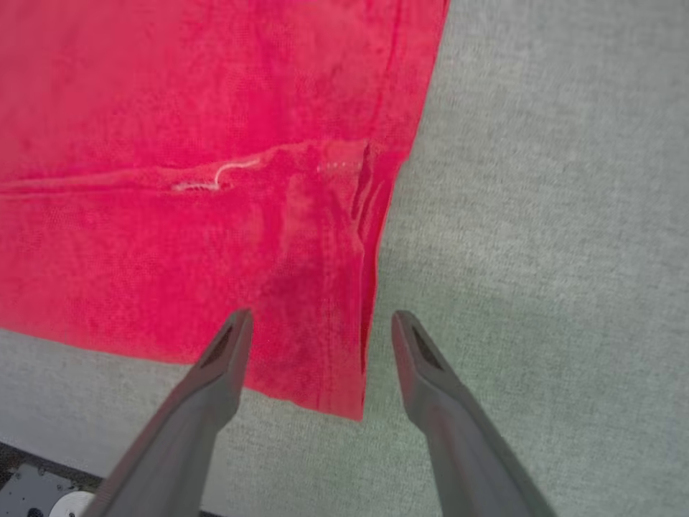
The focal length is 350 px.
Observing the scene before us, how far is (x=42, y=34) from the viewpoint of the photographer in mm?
152

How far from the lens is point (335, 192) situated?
139 mm

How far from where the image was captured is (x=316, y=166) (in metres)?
0.138

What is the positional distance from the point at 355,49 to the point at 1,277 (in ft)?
0.620

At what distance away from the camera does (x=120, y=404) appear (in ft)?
0.497

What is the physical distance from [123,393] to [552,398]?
0.184m

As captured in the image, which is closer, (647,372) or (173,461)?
(173,461)

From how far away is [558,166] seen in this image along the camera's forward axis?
14.2 centimetres

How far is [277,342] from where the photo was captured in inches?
5.67

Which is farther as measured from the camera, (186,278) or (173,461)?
(186,278)

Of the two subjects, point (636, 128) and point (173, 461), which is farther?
point (636, 128)

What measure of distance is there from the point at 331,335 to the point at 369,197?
5.7cm

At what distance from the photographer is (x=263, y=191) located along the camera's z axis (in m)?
0.142

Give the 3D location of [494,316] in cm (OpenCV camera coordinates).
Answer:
(5.8, 2.3, 14.1)

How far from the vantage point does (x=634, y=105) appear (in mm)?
143

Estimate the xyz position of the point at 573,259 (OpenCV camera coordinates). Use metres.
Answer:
(0.087, 0.001, 0.140)

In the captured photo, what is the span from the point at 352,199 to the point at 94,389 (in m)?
0.148

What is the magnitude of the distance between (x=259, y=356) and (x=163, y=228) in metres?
0.068

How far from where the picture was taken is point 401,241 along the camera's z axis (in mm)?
144

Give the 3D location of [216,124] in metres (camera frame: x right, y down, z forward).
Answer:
(-0.054, -0.056, 0.148)

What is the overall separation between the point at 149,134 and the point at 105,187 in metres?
0.030
